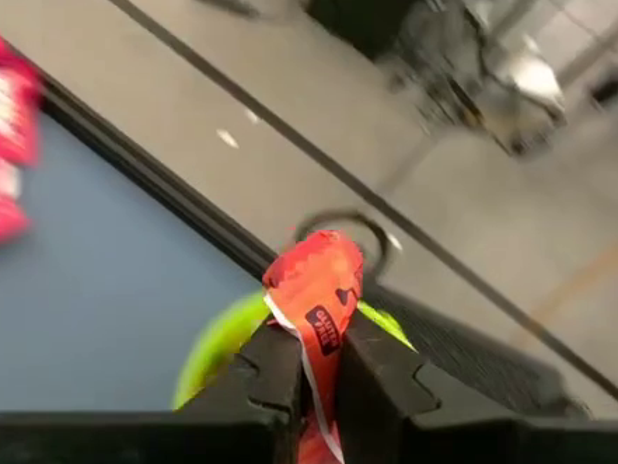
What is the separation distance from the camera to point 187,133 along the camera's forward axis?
151.2 centimetres

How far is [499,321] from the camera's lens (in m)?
1.765

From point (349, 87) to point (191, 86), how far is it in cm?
77.7

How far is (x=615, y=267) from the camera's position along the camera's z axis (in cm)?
237.1

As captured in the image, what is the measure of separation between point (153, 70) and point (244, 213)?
2.092 feet

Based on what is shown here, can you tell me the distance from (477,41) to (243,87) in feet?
5.835

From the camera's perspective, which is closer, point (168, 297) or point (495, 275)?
point (168, 297)

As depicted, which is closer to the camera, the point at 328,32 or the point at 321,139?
the point at 321,139

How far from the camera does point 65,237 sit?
309 millimetres

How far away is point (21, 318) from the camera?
0.272m

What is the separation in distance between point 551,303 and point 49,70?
210.0 centimetres

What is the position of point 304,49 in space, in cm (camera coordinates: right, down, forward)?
(-2.4, -83.4, 208.1)

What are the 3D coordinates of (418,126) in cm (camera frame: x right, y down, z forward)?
(51.2, -49.7, 218.9)

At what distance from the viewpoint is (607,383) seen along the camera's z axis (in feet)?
6.138

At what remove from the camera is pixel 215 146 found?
5.063 ft

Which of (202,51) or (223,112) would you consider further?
(202,51)

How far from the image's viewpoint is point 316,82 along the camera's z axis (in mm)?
1995
